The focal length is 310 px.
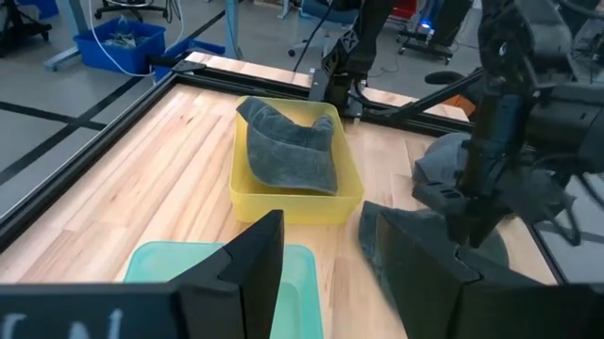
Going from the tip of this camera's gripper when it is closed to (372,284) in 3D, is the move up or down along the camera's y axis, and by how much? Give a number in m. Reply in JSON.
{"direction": "down", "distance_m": 0.130}

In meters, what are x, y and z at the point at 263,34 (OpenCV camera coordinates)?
(-0.460, -1.551, 3.410)

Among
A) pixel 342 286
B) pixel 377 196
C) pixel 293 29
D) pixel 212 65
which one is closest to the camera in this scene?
pixel 342 286

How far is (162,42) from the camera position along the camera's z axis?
2.726m

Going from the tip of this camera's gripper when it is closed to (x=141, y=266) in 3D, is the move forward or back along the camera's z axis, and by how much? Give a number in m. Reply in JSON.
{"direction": "forward", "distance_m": 0.219}

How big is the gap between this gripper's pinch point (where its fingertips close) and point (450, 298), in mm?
51

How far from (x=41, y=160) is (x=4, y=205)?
324 mm

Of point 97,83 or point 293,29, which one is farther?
point 293,29

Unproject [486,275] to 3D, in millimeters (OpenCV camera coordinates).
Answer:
(37, 21, 62)

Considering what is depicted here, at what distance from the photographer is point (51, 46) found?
8.346 ft

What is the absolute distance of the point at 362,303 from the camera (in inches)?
15.04

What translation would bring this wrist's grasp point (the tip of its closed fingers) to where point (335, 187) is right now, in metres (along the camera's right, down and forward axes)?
(0.035, 0.003, 0.342)

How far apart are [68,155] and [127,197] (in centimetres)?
163.3

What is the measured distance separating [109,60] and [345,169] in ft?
8.659

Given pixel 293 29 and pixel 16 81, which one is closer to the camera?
pixel 16 81

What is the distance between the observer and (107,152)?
0.502m

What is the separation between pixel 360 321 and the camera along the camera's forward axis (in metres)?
0.365

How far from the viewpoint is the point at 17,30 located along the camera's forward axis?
2403 mm

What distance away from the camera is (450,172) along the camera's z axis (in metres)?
0.548

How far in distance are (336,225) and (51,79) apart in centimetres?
266.3

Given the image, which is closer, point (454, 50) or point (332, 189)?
point (332, 189)

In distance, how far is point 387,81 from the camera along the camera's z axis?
3122mm

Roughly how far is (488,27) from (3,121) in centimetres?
247.0

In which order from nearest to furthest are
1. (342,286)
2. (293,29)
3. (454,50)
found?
(342,286) < (293,29) < (454,50)

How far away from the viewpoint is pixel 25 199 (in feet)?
1.279

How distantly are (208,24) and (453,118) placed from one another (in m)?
3.398

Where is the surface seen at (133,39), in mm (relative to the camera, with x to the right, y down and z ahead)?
(-1493, -1167, 2640)
